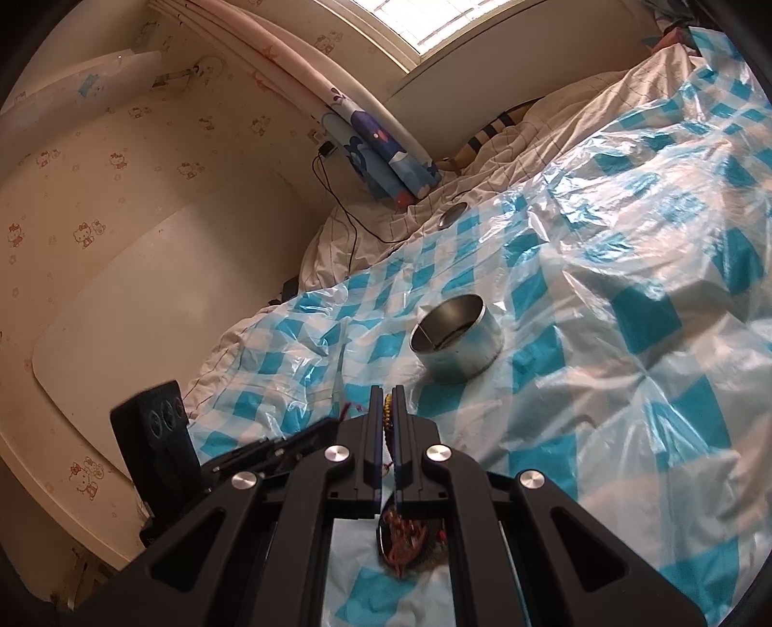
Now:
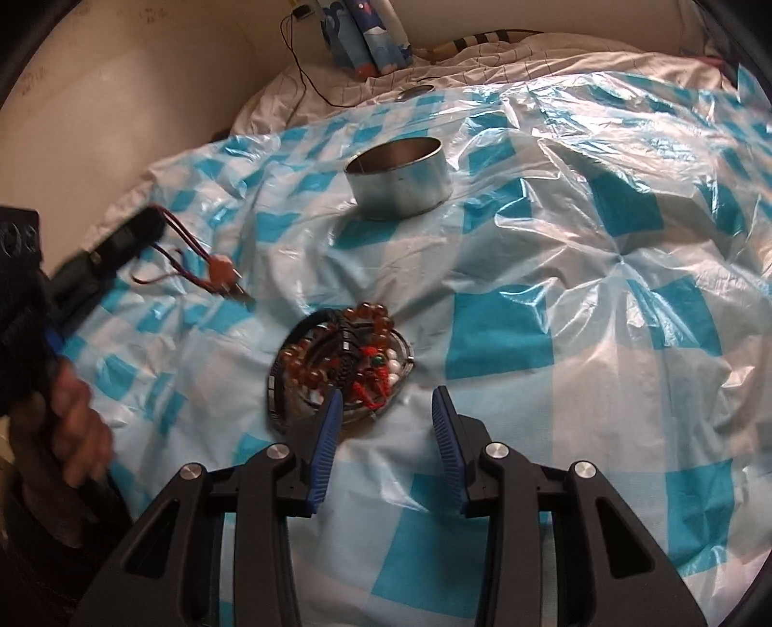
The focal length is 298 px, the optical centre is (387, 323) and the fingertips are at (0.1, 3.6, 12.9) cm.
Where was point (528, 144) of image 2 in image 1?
[556, 276]
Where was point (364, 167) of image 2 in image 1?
[428, 335]
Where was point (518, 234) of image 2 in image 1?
[553, 390]
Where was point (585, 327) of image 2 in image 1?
[603, 468]
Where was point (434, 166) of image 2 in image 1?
[484, 326]
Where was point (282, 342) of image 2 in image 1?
[385, 503]
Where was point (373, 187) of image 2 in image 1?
[438, 362]
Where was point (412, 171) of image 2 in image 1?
[466, 339]
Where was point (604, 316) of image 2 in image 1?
[618, 454]
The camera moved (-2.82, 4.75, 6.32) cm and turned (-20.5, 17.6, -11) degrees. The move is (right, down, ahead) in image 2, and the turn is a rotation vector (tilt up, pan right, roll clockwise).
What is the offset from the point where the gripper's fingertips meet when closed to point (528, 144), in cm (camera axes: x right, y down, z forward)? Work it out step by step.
In image 1: (556, 276)
Lens distortion: too large to triangulate
Estimated depth ≈ 22.4 cm
Right of the camera ≈ 13.5 cm
Down from the camera ≈ -17.2 cm
From the fingertips = (right, down, depth) - fingertips = (13.5, -17.2, 22.4) - (0.1, 3.6, 12.9) = (13.4, -20.8, 9.5) cm
Between the fingers? no
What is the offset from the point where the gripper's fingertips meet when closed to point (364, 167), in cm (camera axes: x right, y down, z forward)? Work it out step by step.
In image 1: (428, 335)
Lens distortion: too large to triangulate
Estimated depth ≈ 28.2 cm
Right of the camera ≈ -2.4 cm
Down from the camera ≈ -16.5 cm
From the fingertips = (right, down, depth) - fingertips = (-2.4, -16.5, 28.2) - (0.1, 3.6, 12.9) = (-2.5, -20.1, 15.3) cm
Between the fingers? no
